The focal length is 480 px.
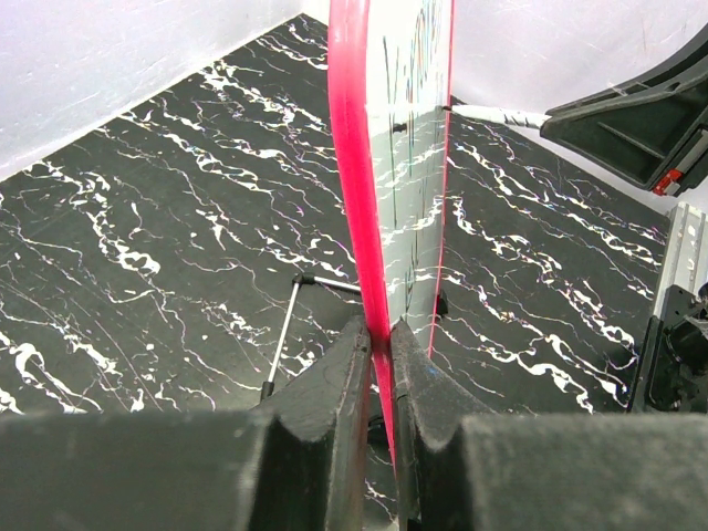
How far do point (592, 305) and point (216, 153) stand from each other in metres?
0.511

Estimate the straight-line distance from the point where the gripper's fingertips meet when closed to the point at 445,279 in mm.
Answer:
427

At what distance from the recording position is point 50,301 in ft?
1.532

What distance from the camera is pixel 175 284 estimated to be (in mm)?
500

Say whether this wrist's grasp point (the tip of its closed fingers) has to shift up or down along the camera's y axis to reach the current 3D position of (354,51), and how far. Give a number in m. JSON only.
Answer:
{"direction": "up", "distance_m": 0.053}

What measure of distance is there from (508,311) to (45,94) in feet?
1.867

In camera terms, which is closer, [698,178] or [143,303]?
[698,178]

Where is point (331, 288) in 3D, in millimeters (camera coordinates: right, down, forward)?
(-24, 25, 530)

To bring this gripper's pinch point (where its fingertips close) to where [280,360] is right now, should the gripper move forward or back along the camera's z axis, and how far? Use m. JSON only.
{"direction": "forward", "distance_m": 0.323}

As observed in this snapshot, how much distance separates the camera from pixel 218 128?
63.9cm

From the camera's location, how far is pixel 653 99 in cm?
27.9

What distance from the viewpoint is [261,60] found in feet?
2.424

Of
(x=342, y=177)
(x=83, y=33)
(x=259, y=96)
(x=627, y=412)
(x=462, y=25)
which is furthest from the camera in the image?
(x=462, y=25)

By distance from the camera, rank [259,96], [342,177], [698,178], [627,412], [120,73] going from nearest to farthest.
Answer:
1. [342,177]
2. [698,178]
3. [627,412]
4. [120,73]
5. [259,96]

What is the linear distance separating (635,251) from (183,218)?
0.603 m

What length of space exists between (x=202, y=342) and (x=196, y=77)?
0.409m

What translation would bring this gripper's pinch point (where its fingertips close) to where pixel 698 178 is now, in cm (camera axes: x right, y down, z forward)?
(21.2, -7.5, 13.9)

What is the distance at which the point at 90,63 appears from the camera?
0.562 metres

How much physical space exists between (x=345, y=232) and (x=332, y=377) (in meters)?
0.487

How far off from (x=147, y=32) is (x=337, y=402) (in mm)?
657

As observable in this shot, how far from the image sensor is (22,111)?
0.526 metres

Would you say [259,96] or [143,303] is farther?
[259,96]

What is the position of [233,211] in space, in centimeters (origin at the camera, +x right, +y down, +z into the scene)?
(-13.8, -6.2, 56.5)

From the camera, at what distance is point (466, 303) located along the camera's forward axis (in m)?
0.550

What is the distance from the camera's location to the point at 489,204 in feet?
2.142

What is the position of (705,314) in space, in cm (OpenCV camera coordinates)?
(40.3, 5.6, 51.7)

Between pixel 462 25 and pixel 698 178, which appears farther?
pixel 462 25
